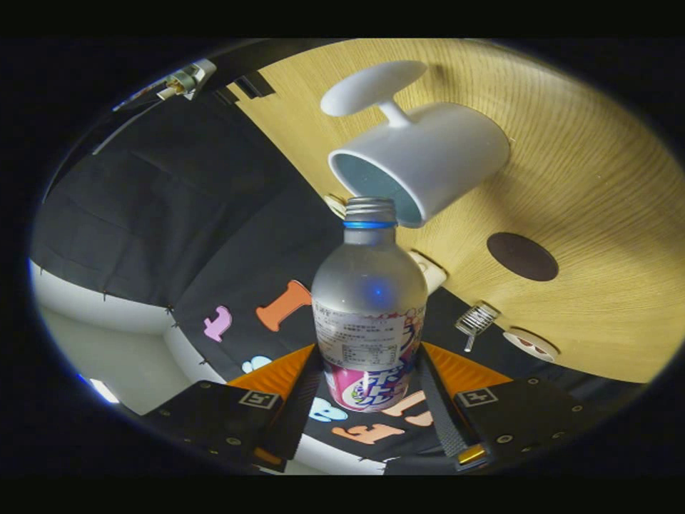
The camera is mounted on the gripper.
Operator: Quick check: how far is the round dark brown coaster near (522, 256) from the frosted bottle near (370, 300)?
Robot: 0.181 m
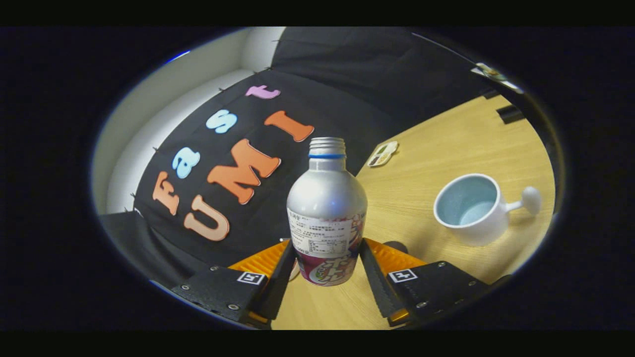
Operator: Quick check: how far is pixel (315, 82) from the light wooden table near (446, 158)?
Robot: 0.759 m
